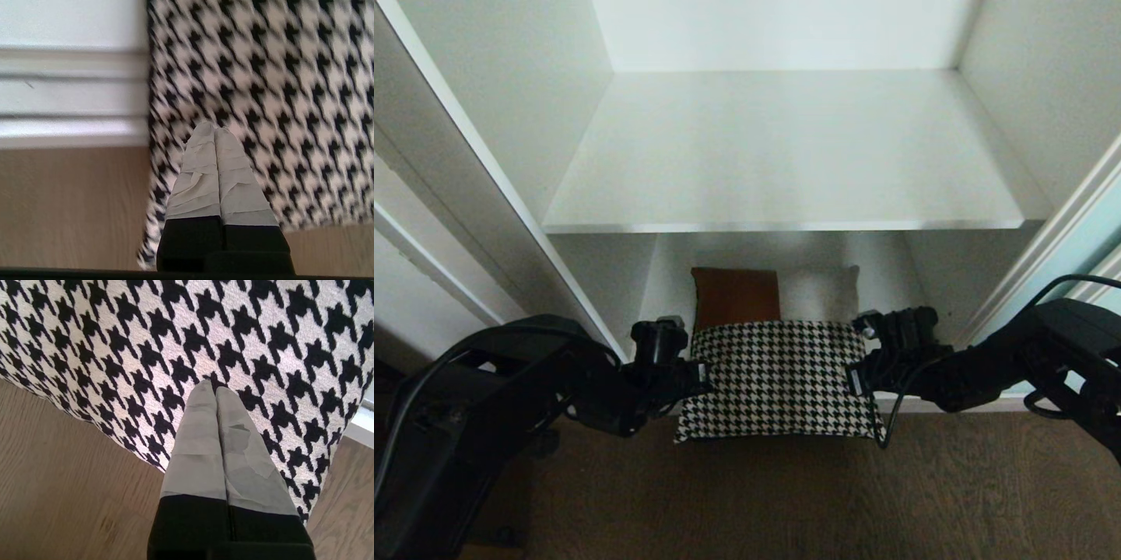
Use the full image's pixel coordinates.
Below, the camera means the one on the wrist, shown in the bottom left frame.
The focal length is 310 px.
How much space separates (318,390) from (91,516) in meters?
0.36

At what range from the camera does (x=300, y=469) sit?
0.19 m

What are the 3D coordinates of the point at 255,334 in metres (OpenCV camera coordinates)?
(0.037, -0.046, 0.162)

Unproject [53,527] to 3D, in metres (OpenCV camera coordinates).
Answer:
(-0.194, 0.157, 0.452)

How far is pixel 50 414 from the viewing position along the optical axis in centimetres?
41.7

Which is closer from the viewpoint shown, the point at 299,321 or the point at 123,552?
the point at 299,321

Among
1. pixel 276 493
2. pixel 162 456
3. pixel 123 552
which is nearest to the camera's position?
pixel 276 493

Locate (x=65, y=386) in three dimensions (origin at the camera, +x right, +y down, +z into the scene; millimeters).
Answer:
(-88, -25, 222)

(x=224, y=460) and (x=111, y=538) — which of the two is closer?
(x=224, y=460)

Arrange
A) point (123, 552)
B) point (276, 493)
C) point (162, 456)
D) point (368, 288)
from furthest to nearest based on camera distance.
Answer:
point (123, 552)
point (162, 456)
point (368, 288)
point (276, 493)

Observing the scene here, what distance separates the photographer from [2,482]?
0.46m

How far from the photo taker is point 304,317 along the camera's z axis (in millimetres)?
154

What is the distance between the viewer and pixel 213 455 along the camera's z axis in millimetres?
87

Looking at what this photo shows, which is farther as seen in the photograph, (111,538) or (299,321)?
(111,538)

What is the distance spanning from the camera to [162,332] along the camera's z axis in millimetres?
174

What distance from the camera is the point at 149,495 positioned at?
0.40 metres

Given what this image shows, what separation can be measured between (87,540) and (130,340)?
13.99 inches

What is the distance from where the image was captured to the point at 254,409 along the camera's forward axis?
17.7cm

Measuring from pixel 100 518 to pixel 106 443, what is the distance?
0.11 meters

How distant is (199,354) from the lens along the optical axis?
0.17 metres

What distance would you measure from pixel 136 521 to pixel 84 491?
0.08m

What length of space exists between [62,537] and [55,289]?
37.7 cm

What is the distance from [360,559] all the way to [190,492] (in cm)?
37.4
